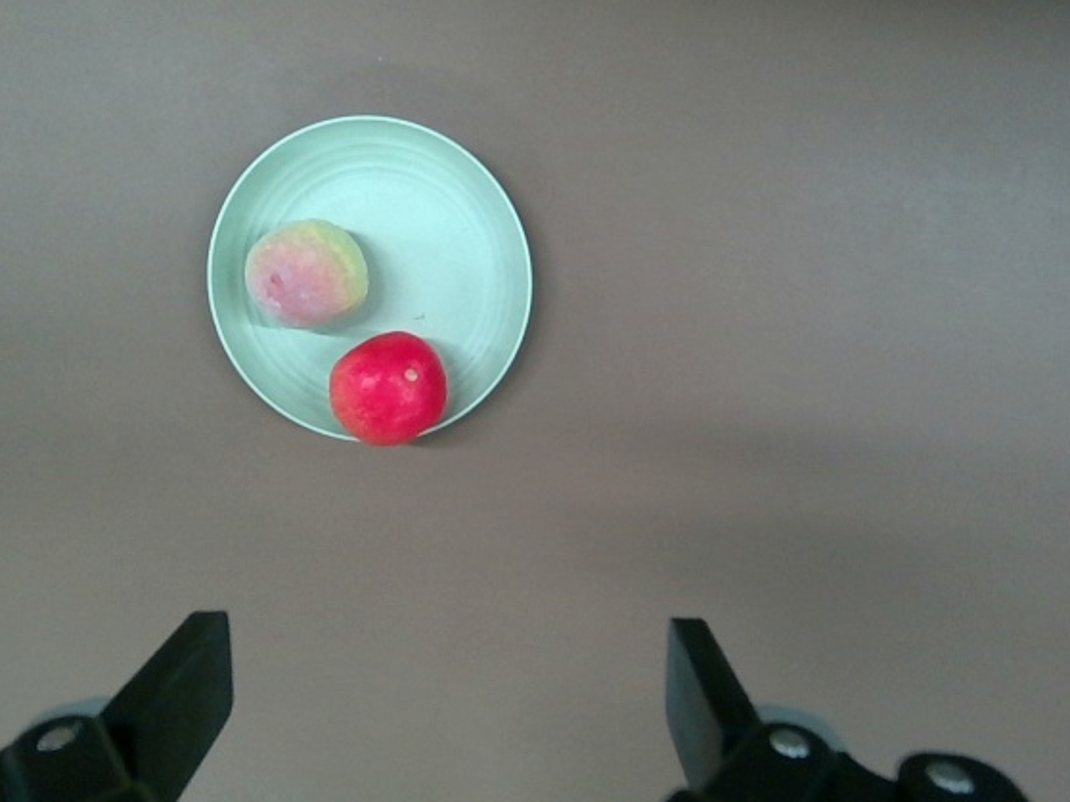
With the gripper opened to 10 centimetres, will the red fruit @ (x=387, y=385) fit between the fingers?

Yes.

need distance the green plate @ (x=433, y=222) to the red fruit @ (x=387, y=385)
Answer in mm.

127 millimetres.

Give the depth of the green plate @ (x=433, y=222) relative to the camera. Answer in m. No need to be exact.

0.53 metres.

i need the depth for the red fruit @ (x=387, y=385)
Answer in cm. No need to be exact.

48 centimetres.

